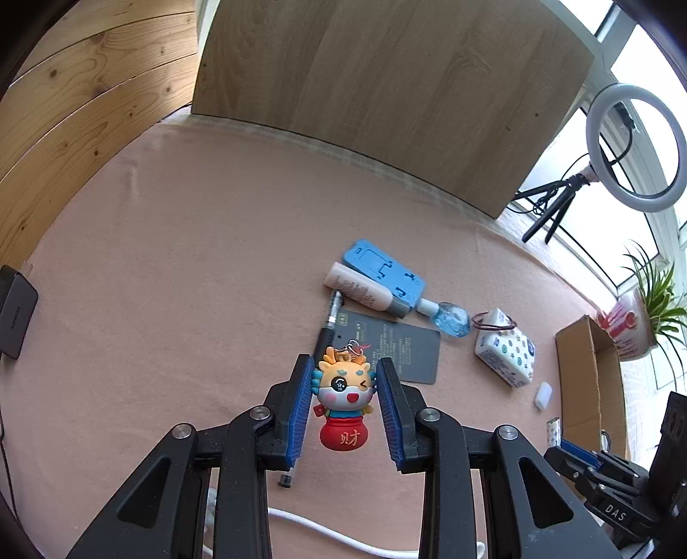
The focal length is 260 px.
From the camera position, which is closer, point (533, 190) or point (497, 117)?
point (497, 117)

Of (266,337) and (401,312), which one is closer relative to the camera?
(266,337)

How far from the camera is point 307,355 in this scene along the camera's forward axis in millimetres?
113

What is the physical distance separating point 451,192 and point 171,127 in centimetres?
44.4

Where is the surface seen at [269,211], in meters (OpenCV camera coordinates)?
(-0.073, -0.078, 0.236)

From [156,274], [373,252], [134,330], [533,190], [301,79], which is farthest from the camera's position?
[533,190]

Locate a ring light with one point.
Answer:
[631,146]

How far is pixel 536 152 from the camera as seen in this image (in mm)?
304

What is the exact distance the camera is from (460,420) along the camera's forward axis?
0.193 m

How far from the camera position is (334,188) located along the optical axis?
0.286m

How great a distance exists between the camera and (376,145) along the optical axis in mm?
341

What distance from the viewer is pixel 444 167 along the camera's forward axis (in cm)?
35.5

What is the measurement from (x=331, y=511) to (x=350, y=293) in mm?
162

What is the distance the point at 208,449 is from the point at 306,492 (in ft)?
0.352

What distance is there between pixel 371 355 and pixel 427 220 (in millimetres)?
203

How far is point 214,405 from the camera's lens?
142 mm

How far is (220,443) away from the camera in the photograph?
66 mm

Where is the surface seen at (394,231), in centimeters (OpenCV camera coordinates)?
(5.4, -6.8, 28.1)
